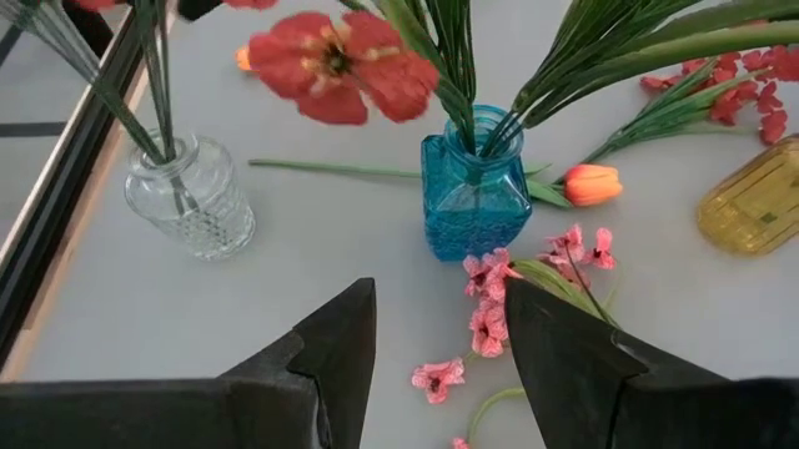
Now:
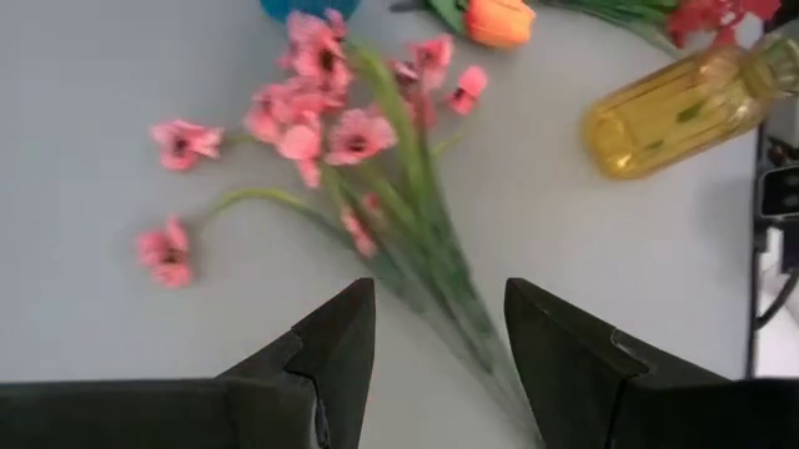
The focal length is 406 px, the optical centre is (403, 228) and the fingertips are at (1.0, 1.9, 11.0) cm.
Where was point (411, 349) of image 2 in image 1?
out of view
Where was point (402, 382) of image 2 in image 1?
out of view
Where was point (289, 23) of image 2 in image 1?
[466, 266]
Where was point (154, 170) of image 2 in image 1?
[420, 409]
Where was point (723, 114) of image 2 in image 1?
out of view
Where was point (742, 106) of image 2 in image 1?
out of view
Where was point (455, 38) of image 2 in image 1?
[575, 219]
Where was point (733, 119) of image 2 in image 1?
out of view
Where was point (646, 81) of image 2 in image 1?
[746, 171]
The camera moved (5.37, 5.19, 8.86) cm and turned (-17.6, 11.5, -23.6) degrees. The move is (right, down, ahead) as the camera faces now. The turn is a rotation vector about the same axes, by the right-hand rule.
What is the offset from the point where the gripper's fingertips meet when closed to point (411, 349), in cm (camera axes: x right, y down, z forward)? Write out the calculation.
Same point in image 1: out of view, so can't triangulate
Estimated depth ≈ 23.6 cm
Right of the camera = (x − centre x) × depth ÷ focal length = (411 − 403) × 23.6 ÷ 406 = 0.5 cm
Down from the camera = (y − centre y) × depth ÷ focal length = (349 − 228) × 23.6 ÷ 406 = 7.0 cm
From the fingertips = (right, down, depth) − fingertips = (0.5, 7.0, 23.6) − (1.0, 1.9, 11.0) = (-0.5, 5.1, 12.6) cm
Between the fingers? no
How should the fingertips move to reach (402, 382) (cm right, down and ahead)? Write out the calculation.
Same point in image 1: out of view, so can't triangulate
Estimated depth ≈ 23.1 cm
Right of the camera = (x − centre x) × depth ÷ focal length = (402 − 403) × 23.1 ÷ 406 = -0.1 cm
Down from the camera = (y − centre y) × depth ÷ focal length = (382 − 228) × 23.1 ÷ 406 = 8.8 cm
From the fingertips = (right, down, depth) − fingertips = (-0.1, 8.8, 23.1) − (1.0, 1.9, 11.0) = (-1.1, 6.9, 12.1) cm
Between the fingers? no
